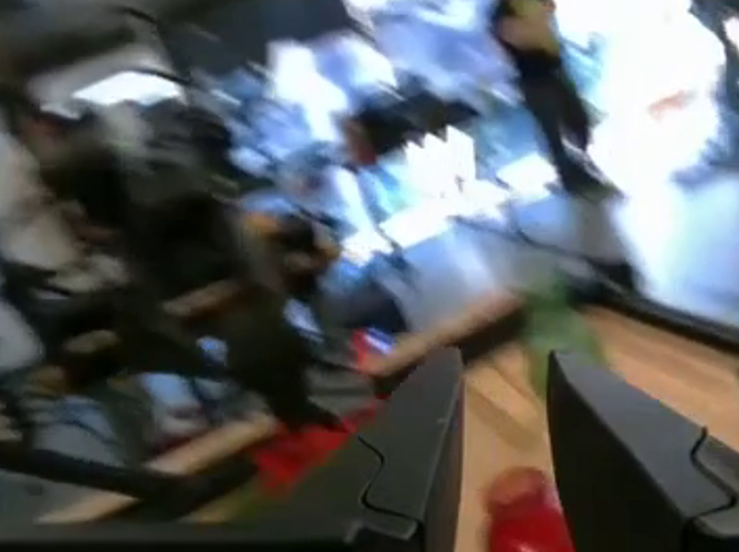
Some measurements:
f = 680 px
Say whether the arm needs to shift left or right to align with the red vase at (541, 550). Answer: right
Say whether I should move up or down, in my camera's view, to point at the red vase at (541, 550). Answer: down
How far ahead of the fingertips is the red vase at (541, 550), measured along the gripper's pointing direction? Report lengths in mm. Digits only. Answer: 152
